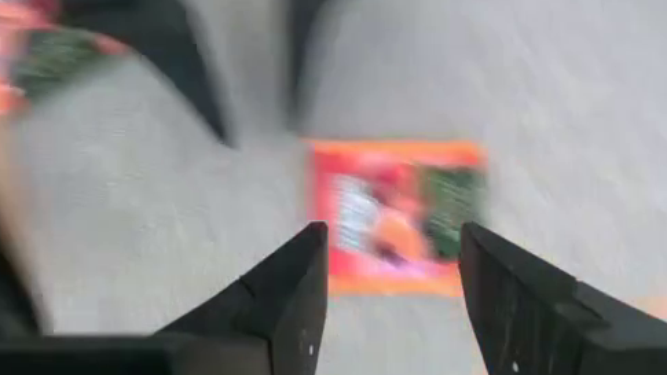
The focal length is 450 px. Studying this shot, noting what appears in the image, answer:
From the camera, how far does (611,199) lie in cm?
19.9

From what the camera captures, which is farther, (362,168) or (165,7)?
(362,168)

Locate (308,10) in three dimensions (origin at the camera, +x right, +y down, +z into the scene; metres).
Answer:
(-0.008, -0.060, 0.148)

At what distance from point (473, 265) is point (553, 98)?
15.1 cm

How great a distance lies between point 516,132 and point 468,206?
0.143 ft

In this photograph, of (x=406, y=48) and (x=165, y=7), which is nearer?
(x=165, y=7)

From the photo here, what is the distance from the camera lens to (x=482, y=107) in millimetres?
206

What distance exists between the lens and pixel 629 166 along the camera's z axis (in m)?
0.202

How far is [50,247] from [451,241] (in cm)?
17.3

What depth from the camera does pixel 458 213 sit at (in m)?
0.197

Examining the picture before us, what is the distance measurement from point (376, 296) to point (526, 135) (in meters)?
0.102

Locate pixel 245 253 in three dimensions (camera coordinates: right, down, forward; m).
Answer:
(-0.038, 0.028, 0.196)

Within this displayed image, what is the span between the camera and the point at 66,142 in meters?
0.204

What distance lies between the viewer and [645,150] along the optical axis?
0.667 feet

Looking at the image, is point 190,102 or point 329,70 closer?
point 190,102

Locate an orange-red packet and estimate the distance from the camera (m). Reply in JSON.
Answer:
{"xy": [398, 214], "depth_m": 0.197}

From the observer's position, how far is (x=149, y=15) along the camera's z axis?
0.137m

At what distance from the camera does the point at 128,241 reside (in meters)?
0.197
